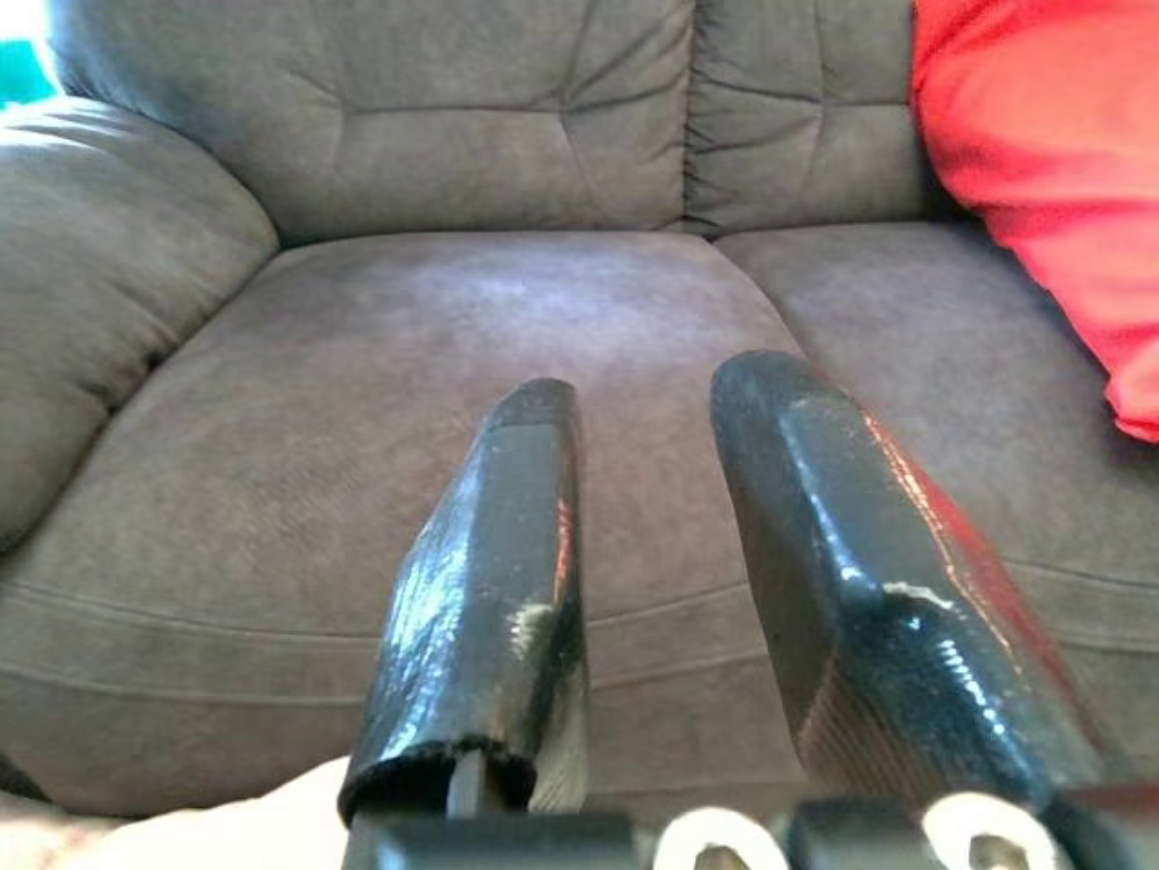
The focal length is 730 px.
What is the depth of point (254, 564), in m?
0.386
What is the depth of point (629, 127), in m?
0.785
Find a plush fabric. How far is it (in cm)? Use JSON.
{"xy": [431, 113], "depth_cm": 74.2}
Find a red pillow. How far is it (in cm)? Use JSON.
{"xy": [1036, 91], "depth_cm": 67.4}
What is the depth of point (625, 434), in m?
0.443
